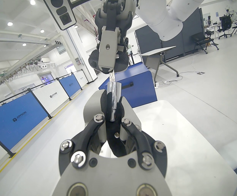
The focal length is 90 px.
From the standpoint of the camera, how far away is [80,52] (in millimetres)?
5207

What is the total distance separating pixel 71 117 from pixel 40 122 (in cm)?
138.5

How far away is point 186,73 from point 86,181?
2.99 m

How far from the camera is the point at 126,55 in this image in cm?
14.1

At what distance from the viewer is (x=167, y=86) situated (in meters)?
2.14

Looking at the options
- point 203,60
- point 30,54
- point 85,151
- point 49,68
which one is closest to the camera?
point 85,151

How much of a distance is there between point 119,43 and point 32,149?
2.71 metres

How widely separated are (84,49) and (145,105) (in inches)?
244.98

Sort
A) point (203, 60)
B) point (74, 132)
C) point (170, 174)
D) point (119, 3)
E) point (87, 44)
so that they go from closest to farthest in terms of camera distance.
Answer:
1. point (119, 3)
2. point (170, 174)
3. point (74, 132)
4. point (203, 60)
5. point (87, 44)

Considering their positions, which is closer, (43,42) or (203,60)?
(203,60)

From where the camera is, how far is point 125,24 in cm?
11.6

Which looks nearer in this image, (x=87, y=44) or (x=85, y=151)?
(x=85, y=151)

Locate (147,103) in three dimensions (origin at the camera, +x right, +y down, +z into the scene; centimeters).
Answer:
(20.7, 4.3, 66.7)

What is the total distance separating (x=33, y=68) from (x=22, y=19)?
234.5 centimetres

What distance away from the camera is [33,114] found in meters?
2.63

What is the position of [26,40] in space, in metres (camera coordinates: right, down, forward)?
(-4.189, -2.645, 3.615)

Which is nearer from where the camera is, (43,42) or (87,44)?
(43,42)

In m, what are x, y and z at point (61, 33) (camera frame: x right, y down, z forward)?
(-2.947, -3.359, 4.358)

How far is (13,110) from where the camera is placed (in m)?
2.22

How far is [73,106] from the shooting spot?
328.8 cm

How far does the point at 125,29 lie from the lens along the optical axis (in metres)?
0.12

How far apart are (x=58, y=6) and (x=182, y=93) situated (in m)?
1.98

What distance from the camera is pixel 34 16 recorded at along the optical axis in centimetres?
323.4
